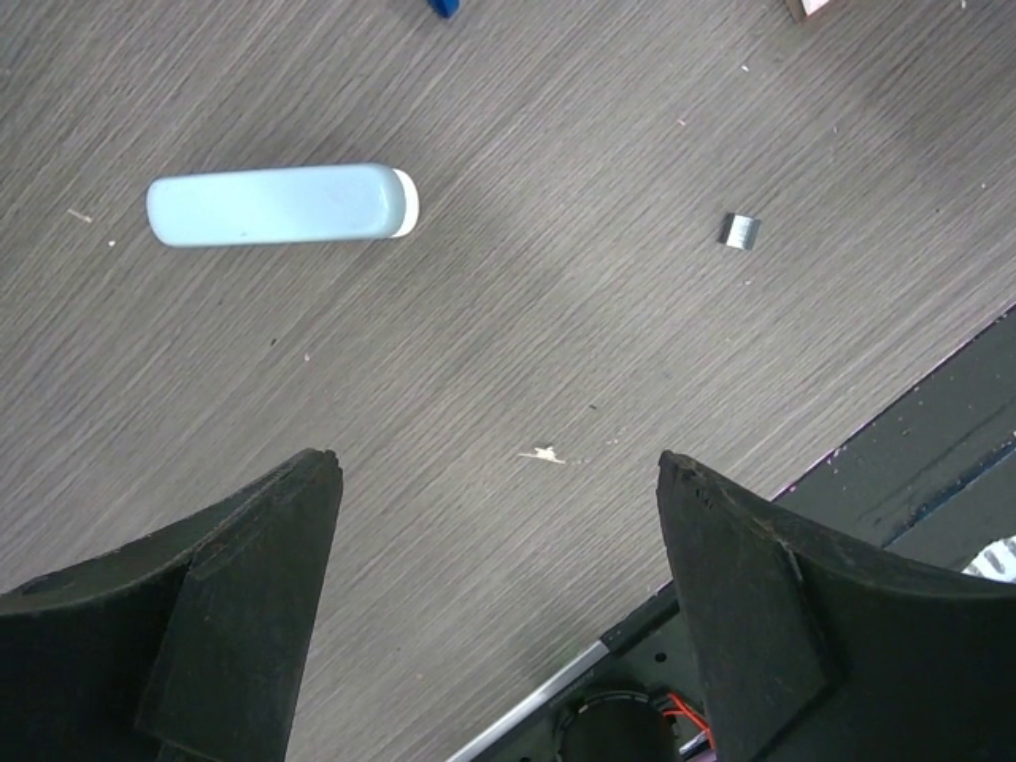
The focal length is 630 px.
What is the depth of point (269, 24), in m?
0.263
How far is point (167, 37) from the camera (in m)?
0.264
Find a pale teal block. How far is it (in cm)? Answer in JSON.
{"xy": [281, 205], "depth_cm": 23.7}
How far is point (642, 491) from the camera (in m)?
0.320
